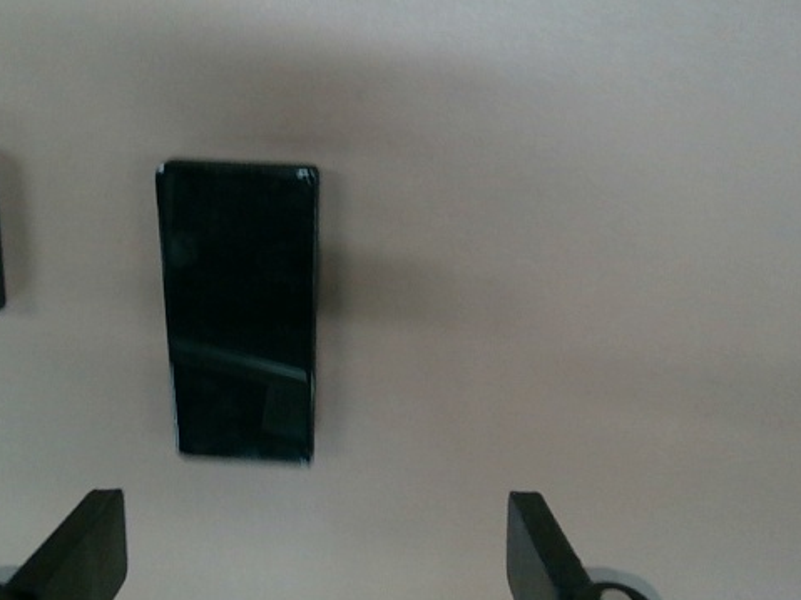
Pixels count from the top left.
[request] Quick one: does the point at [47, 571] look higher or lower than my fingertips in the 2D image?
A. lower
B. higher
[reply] A
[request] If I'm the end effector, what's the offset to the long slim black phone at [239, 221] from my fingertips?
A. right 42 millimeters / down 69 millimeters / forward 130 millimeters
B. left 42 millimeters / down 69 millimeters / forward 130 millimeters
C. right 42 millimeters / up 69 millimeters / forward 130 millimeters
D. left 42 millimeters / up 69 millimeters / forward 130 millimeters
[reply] D
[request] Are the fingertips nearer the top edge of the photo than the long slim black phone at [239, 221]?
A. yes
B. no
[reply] B
